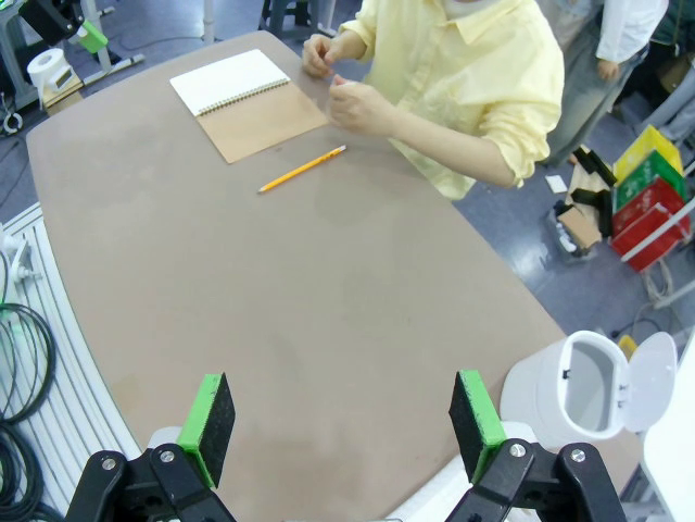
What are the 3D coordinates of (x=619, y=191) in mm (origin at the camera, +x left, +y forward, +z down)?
(-1801, 2154, -525)

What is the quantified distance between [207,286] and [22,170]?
1870 millimetres

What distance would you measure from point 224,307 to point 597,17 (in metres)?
1.883

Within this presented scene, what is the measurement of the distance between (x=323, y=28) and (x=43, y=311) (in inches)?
93.05

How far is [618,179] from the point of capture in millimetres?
2265

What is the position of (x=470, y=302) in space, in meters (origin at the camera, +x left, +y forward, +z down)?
(-0.183, 0.573, 0.048)

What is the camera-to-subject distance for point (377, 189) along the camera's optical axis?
25.03 inches

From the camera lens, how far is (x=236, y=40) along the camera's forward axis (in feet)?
2.533

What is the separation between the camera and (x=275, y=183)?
1.973 feet

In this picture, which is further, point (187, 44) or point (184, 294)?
point (187, 44)

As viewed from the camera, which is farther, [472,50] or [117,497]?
[472,50]

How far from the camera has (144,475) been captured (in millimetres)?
84

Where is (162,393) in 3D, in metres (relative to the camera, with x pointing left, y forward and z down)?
(0.231, 0.439, 0.152)

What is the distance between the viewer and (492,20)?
1.737 feet

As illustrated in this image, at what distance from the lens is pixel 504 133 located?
60.1 cm

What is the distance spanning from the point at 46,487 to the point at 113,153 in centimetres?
58.8

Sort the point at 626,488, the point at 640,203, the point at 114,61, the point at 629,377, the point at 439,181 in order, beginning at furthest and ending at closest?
the point at 114,61
the point at 640,203
the point at 626,488
the point at 439,181
the point at 629,377

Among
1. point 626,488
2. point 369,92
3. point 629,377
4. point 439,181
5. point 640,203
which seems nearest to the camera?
point 629,377

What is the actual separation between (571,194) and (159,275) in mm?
2229

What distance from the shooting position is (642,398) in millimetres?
350

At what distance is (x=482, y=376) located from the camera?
523 millimetres

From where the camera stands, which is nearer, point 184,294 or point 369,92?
point 184,294

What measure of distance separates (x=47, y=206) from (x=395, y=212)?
58.7 centimetres
